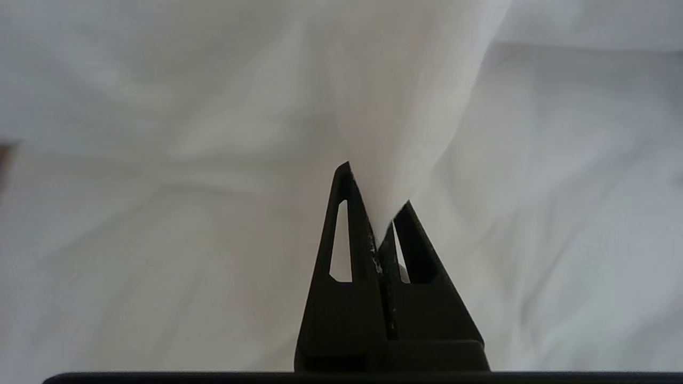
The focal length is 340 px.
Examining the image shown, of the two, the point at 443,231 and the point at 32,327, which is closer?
the point at 443,231

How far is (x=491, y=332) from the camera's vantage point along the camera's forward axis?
0.15 metres

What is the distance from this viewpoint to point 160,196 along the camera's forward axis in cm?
18.2

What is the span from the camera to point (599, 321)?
143mm

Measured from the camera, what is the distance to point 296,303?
163mm

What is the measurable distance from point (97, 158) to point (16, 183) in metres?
0.07

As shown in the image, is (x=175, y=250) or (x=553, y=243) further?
(x=175, y=250)

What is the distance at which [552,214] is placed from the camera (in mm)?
147

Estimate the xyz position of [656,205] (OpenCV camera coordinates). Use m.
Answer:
(0.135, 0.005, 0.146)

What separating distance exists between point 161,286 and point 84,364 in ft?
0.19

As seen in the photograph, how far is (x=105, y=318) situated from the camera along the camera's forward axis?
178mm

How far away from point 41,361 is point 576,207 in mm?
275

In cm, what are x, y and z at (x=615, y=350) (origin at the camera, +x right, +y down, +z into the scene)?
(11.3, 6.4, 14.1)

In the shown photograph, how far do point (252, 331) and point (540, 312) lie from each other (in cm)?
13.0

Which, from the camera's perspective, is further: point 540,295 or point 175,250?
point 175,250

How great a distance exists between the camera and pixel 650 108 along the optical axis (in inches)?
5.87

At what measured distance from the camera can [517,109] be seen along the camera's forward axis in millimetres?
164

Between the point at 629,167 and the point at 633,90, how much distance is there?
0.112 ft

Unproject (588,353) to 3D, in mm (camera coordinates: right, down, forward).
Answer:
(103, 66, 142)

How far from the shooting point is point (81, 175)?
19.7 centimetres

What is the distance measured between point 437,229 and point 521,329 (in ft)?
0.18
